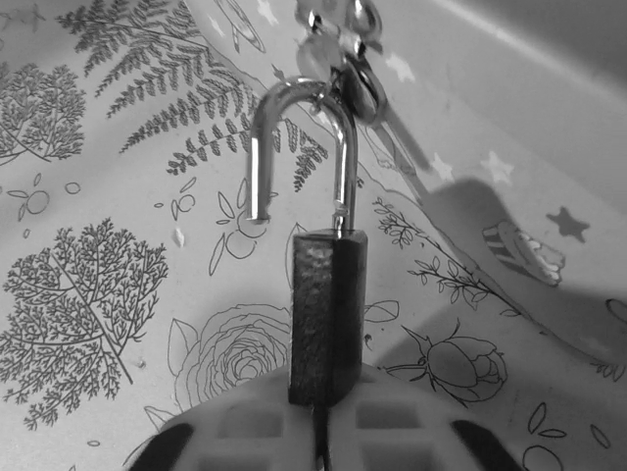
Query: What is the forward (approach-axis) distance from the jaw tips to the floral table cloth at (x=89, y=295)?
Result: About 3.2 centimeters
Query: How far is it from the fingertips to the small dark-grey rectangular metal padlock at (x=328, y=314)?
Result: About 3.3 centimeters
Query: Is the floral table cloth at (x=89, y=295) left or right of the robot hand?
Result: Left
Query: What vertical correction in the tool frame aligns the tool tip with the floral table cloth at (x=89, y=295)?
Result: Up: 0.4 centimeters
